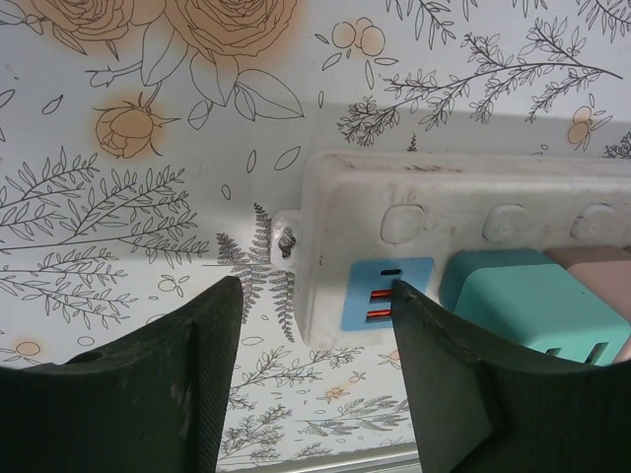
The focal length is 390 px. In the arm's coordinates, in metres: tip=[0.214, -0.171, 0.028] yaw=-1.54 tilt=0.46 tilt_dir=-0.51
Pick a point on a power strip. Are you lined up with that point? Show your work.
Power strip: pixel (382, 206)
Spot straight below the gripper: (314, 285)
Gap right in the picture ~ 0.021 m
Gap up in the picture ~ 0.034 m
Picture right, in the arm's axes = (cos(yaw), sin(yaw)) = (cos(-1.54), sin(-1.54)) = (0.031, -1.000)
Picture up, in the arm's axes = (-sin(yaw), cos(yaw)) = (1.000, 0.031)
Move = gap right * picture right + gap up * picture up = 0.021 * (0.031, -1.000) + 0.034 * (1.000, 0.031) = (0.035, -0.020) m
Target = tip + move = (0.214, -0.171) + (0.035, -0.020) = (0.249, -0.191) m
Length of the move = sqrt(0.035**2 + (-0.020)**2) = 0.040 m
Lined up (within 0.02 m)? 0.040 >= 0.02, so no
